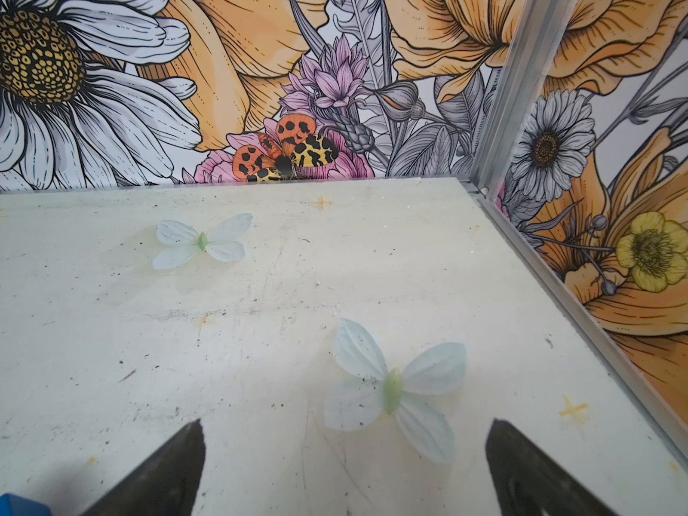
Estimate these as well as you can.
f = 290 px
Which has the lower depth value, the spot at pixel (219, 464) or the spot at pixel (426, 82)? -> spot at pixel (219, 464)
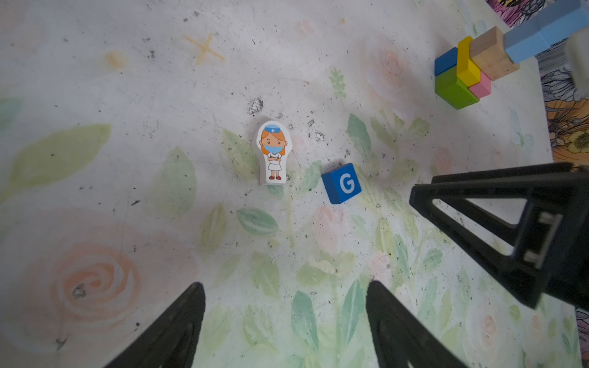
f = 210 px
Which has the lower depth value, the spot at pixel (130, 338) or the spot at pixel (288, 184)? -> spot at pixel (130, 338)
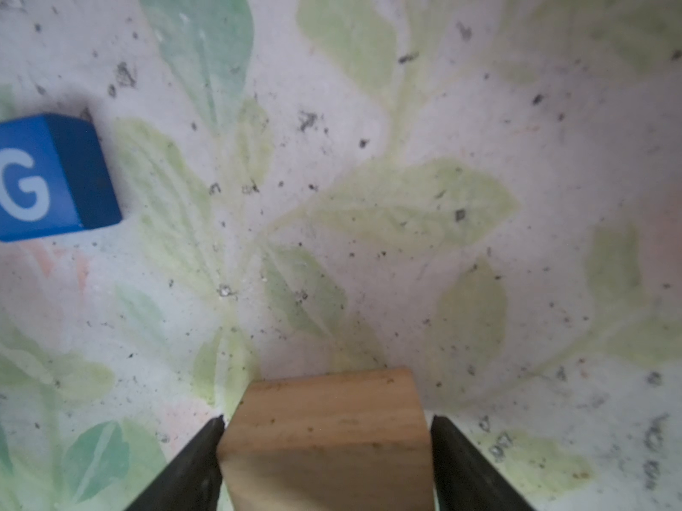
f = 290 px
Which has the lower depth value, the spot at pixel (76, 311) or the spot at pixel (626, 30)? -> spot at pixel (626, 30)
